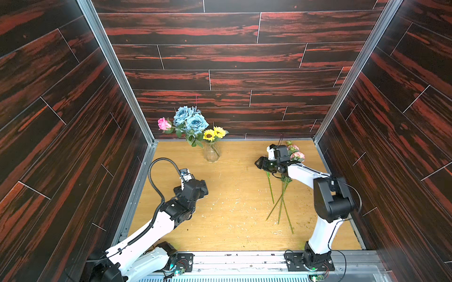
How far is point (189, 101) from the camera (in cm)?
100.7
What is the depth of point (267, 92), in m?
0.961
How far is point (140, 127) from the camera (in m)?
1.134
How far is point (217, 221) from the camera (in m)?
0.870
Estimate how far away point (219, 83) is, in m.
0.917
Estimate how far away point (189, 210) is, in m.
0.603
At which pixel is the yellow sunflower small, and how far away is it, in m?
(219, 132), 0.962 m
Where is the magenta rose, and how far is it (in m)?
(163, 124), 0.744 m
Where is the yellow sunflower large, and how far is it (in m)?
(208, 134), 0.964 m
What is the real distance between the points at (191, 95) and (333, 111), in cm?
85.0
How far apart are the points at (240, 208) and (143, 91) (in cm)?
84.2
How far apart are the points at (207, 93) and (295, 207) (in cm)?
78.2
